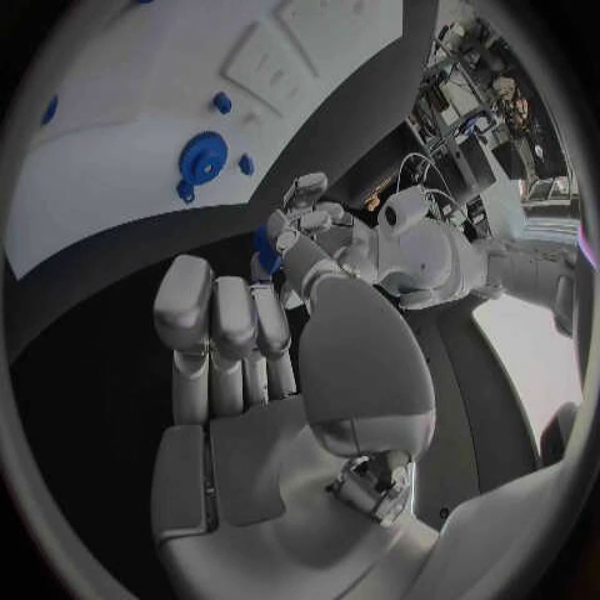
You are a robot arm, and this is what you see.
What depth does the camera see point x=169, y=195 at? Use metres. 0.163 metres
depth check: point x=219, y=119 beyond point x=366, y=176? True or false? False
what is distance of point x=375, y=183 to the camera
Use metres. 1.144 metres
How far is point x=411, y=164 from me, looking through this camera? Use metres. 0.986 metres
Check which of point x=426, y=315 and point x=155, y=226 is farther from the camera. Point x=426, y=315
